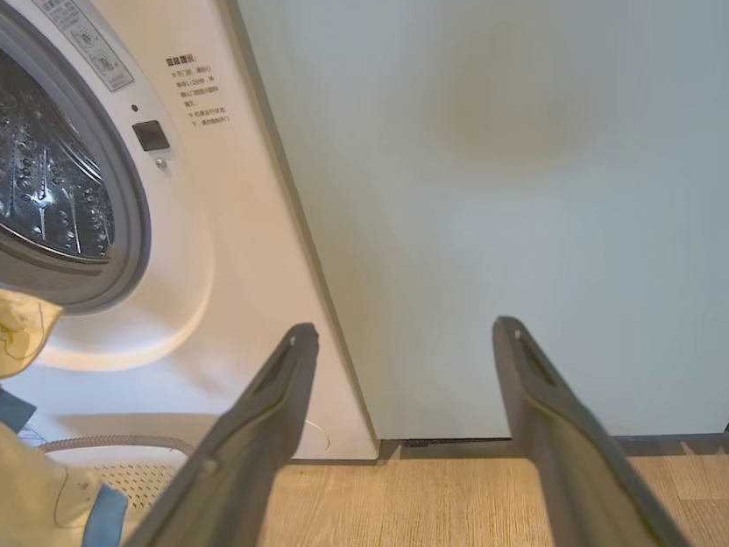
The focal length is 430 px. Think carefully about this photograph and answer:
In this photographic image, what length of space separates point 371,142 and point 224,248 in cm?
16.8

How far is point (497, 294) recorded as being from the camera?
37.6 centimetres

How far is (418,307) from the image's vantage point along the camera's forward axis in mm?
400

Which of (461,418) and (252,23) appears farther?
(461,418)

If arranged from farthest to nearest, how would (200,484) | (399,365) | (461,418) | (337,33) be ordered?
(461,418)
(399,365)
(337,33)
(200,484)

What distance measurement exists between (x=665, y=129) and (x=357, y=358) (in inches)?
13.37

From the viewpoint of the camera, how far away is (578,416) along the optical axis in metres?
0.075

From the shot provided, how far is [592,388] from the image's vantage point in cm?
43.6

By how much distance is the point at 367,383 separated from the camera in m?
0.480

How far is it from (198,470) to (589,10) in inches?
11.75

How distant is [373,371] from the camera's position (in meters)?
0.465

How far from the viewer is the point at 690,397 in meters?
0.423

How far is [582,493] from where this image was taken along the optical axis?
0.065 metres

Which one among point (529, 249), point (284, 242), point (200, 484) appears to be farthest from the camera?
point (284, 242)

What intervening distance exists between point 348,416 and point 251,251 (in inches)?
9.98

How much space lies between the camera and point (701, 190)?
11.42 inches

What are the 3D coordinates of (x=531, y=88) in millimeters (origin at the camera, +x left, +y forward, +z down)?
(-109, 269, -121)

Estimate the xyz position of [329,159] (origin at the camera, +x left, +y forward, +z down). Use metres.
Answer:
(0.026, 0.324, -0.084)

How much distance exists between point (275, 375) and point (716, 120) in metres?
0.331

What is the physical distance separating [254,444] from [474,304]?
33.5 centimetres

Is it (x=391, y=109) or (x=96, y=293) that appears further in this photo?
(x=96, y=293)

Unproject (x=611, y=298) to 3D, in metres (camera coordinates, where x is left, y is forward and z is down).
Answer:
(-0.221, 0.360, 0.023)

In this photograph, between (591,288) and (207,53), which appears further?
(591,288)
